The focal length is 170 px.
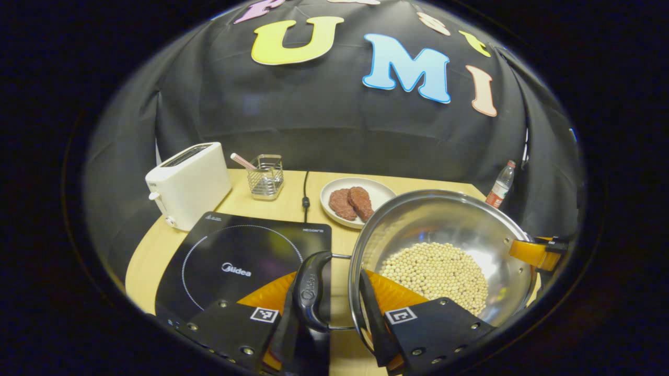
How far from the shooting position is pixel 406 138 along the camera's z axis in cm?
57.6

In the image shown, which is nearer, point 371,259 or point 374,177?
point 371,259

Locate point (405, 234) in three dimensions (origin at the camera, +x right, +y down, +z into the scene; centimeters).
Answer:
(10.4, 7.1, 21.9)

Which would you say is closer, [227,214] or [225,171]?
[227,214]

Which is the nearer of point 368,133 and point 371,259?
point 371,259

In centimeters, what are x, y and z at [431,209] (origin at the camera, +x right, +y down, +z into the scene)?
(14.9, 3.1, 22.2)

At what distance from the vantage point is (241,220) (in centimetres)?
28.4

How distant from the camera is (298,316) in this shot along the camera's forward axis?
0.07 meters

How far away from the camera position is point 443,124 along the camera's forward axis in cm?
52.8

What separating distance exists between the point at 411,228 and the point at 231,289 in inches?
10.90

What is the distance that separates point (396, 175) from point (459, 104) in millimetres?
483

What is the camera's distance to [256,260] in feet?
0.70

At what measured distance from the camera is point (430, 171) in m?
0.66

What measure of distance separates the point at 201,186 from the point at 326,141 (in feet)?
1.47

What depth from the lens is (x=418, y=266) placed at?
7.41 inches

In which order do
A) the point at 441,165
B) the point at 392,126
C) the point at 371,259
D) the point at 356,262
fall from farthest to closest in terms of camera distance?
the point at 441,165 → the point at 392,126 → the point at 371,259 → the point at 356,262

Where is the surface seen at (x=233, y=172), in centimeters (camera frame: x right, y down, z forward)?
(-40.8, -9.1, 58.9)

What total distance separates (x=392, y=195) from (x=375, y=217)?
0.32 metres

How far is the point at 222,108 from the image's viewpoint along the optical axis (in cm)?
45.9

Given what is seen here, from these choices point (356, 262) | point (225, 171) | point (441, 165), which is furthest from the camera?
point (441, 165)

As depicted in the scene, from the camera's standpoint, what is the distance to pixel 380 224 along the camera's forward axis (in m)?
0.18

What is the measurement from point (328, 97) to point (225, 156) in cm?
49.1

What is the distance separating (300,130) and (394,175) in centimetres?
43.0
